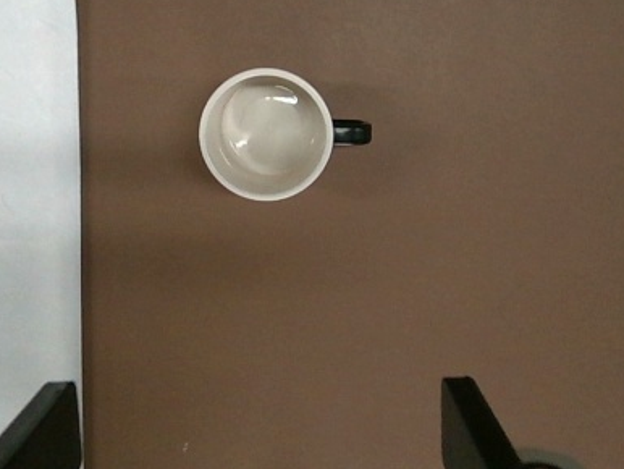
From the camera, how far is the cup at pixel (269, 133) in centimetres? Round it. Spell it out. Fifty-three centimetres
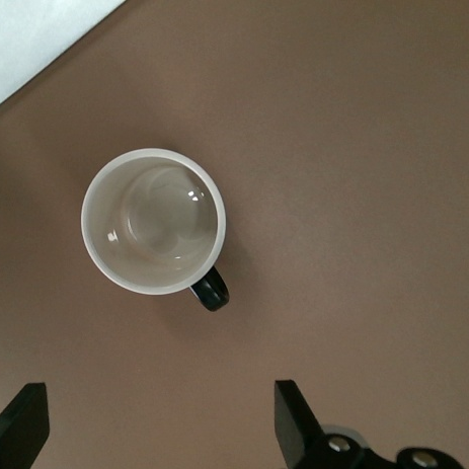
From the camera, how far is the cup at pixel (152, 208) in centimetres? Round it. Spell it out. Thirty-four centimetres
